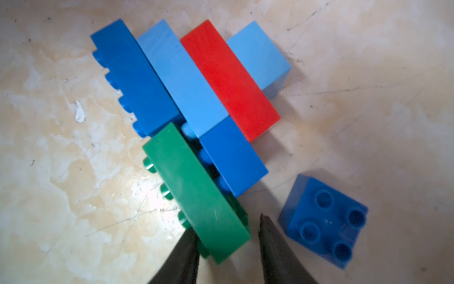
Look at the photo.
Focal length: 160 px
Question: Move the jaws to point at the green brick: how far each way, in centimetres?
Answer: 1.6 cm to the left, then 3.0 cm up

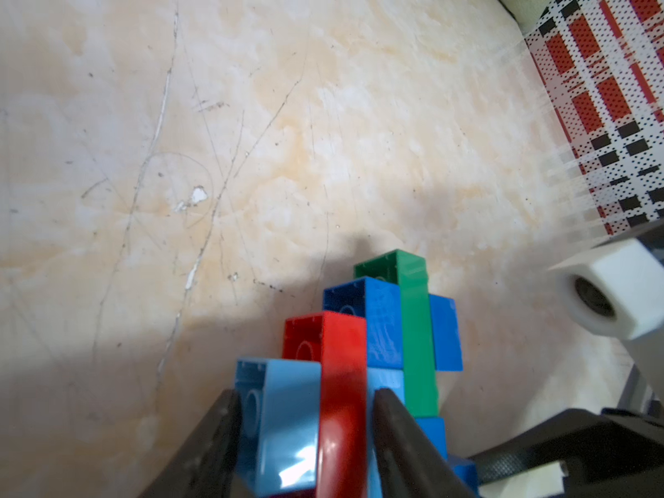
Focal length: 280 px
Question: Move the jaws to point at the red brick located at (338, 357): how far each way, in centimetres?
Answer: 1.1 cm to the right, then 1.5 cm up

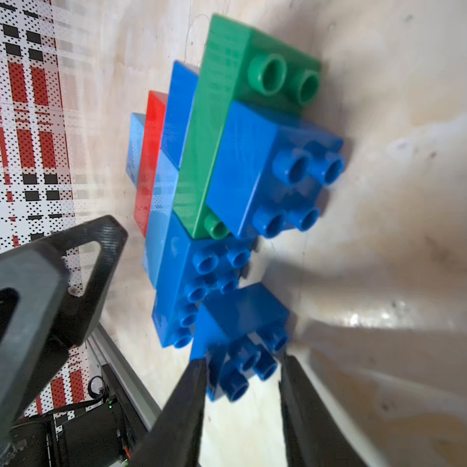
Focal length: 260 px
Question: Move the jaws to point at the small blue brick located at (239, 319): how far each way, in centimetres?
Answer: 0.0 cm to the left, then 1.7 cm up

